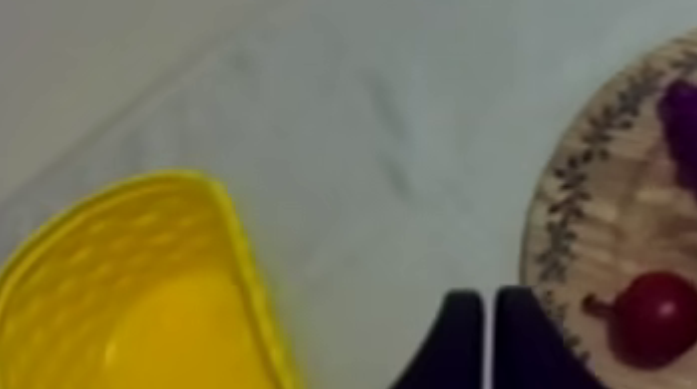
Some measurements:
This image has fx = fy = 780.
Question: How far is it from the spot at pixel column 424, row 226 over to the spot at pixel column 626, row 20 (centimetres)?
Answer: approximately 19.9 centimeters

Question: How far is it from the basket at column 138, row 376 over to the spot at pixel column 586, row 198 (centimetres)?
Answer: approximately 32.0 centimeters

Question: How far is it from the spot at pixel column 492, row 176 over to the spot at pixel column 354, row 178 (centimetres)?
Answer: approximately 9.3 centimeters

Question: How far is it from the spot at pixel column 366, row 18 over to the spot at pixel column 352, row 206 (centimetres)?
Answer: approximately 15.0 centimeters

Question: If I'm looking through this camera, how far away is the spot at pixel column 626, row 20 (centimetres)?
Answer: approximately 49.8 centimeters

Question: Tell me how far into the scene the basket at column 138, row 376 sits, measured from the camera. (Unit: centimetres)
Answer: approximately 51.1 centimeters

